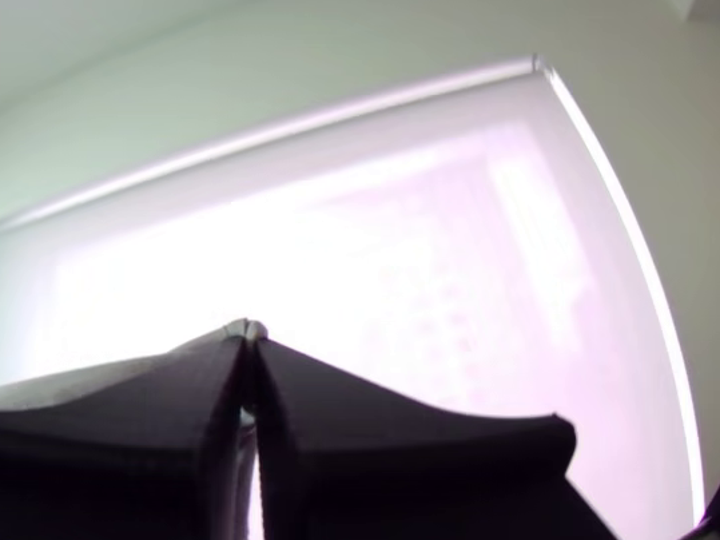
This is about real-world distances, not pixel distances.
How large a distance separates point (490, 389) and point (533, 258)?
0.741 feet

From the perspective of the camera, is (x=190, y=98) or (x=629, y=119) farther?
(x=190, y=98)

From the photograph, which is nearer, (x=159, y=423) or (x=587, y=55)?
(x=159, y=423)

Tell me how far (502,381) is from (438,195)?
0.329m

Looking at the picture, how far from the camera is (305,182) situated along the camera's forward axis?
81.0 cm

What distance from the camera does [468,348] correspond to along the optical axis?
71.4 centimetres

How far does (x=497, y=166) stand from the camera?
0.795 metres

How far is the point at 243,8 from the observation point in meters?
0.936

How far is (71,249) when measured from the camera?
806mm

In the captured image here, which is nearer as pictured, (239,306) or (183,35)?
(239,306)

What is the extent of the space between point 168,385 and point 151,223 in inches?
33.00

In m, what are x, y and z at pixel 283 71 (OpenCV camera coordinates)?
(-0.143, -0.403, 0.864)

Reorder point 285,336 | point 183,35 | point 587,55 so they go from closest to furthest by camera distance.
point 285,336, point 587,55, point 183,35

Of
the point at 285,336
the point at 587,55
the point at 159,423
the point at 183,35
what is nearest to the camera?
the point at 159,423

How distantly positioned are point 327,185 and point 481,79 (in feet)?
1.251

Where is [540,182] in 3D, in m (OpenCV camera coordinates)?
(0.334, -0.148, 0.781)

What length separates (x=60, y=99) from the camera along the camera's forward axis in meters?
0.924

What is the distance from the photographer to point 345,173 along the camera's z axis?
81.1cm

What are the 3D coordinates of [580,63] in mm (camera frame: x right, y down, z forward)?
(490, -407, 820)

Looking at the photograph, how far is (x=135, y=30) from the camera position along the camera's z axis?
904mm

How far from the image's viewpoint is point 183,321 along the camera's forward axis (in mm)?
750

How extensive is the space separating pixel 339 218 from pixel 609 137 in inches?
21.73

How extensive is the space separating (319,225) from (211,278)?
21.0cm
